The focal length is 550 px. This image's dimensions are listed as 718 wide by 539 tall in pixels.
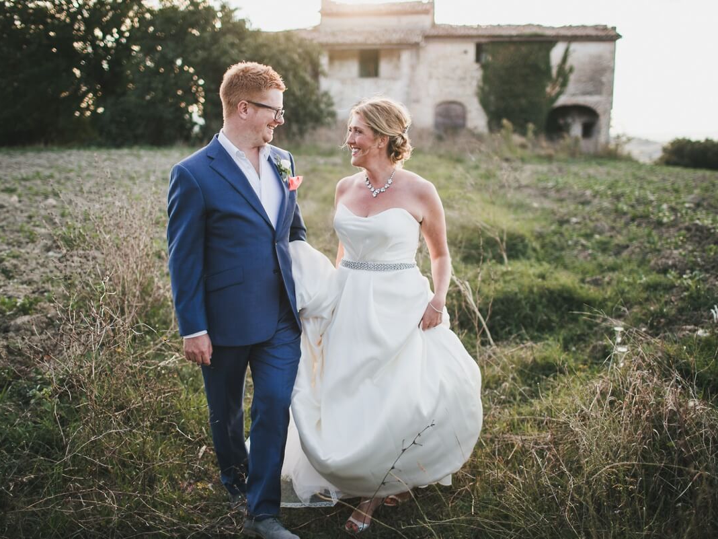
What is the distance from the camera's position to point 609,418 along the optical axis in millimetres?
3145

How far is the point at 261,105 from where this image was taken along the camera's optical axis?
2.90 metres

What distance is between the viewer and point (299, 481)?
3.16m

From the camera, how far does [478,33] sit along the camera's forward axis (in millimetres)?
28063

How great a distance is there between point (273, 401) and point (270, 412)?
0.19 feet

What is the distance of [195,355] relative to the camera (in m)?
2.81

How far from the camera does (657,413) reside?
307cm

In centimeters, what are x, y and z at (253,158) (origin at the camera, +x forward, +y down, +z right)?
(304, -61, -58)

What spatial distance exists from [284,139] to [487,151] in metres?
11.5

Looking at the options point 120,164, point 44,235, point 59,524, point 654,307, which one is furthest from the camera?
point 120,164

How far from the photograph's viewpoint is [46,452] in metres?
3.24

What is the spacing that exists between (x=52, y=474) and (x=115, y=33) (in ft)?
82.3

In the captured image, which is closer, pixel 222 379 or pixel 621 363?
pixel 222 379

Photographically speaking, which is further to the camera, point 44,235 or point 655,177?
point 655,177

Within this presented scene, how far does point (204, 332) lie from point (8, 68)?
2609cm

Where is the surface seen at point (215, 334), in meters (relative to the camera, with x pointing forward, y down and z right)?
(2.88, 0.34, -0.76)

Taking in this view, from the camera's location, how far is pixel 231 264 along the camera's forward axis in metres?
2.86

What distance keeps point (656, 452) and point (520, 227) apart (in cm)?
533

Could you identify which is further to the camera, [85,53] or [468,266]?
[85,53]

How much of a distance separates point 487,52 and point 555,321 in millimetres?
25541

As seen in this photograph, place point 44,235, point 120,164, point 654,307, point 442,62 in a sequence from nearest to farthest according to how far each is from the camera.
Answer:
point 654,307
point 44,235
point 120,164
point 442,62

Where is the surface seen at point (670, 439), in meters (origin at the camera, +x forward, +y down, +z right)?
(3.02, 0.92, 1.68)

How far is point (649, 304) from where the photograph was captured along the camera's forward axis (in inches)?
208
